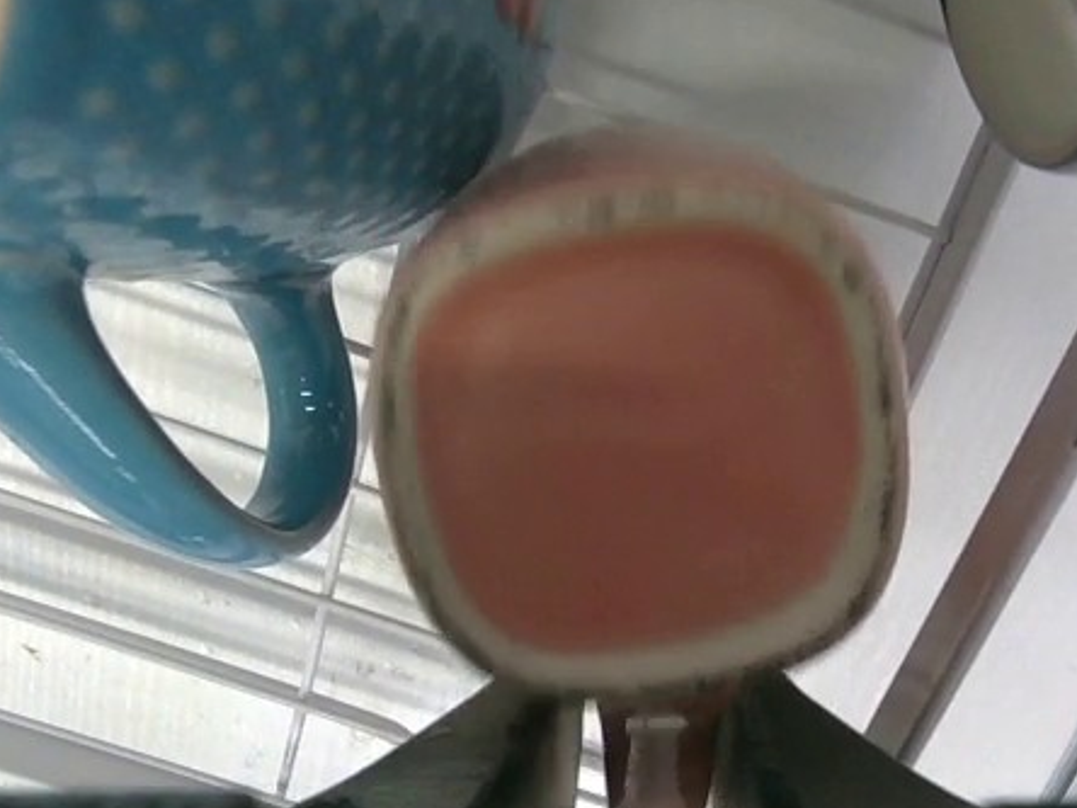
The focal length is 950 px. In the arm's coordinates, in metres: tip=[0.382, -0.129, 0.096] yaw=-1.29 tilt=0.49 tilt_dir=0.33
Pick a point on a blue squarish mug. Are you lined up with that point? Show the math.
Blue squarish mug: at (226, 112)
Where the gripper would land: (644, 633)
Error right in the image ≈ -0.032 m
Error up in the image ≈ 0.075 m
Image right, in the arm's axes = (cos(yaw), sin(yaw)) = (cos(-1.29), sin(-1.29)) = (0.277, -0.961)
Image up, in the arm's axes = (-sin(yaw), cos(yaw)) = (0.961, 0.277)
Move = error right × image right + error up × image up = -0.032 × (0.277, -0.961) + 0.075 × (0.961, 0.277) = (0.063, 0.052) m
Target = tip + move = (0.382, -0.129) + (0.063, 0.052) = (0.445, -0.077) m
Distance to move = √(0.063² + 0.052²) = 0.082 m
Lined up (within 0.02 m)? 0.082 ≥ 0.02, so no
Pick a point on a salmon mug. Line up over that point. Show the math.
Salmon mug: at (641, 430)
Where the gripper would land: (644, 633)
Error right in the image ≈ 0.001 m
Error up in the image ≈ 0.047 m
Image right, in the arm's axes = (cos(yaw), sin(yaw)) = (cos(-1.29), sin(-1.29)) = (0.277, -0.961)
Image up, in the arm's axes = (-sin(yaw), cos(yaw)) = (0.961, 0.277)
Move = error right × image right + error up × image up = 0.001 × (0.277, -0.961) + 0.047 × (0.961, 0.277) = (0.045, 0.012) m
Target = tip + move = (0.382, -0.129) + (0.045, 0.012) = (0.427, -0.117) m
Distance to move = √(0.045² + 0.012²) = 0.047 m
Lined up before the move (within 0.02 m)? 0.047 ≥ 0.02, so no
